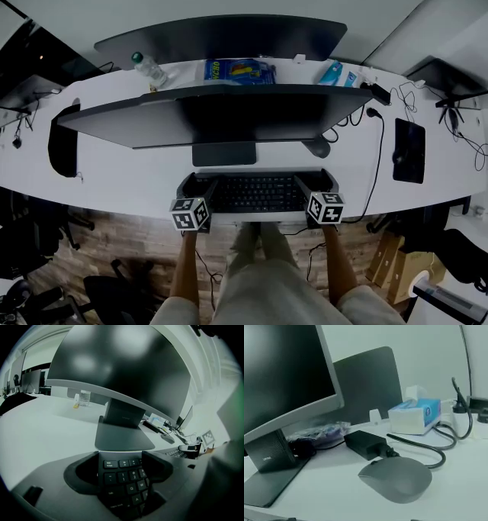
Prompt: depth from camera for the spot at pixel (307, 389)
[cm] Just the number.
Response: 14.6

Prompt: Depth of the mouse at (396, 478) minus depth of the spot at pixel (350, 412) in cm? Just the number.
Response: -34.9

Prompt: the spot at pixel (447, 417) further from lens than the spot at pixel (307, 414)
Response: Yes

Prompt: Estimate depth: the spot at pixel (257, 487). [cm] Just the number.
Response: 20.5

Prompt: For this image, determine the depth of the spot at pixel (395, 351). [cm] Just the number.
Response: 53.8

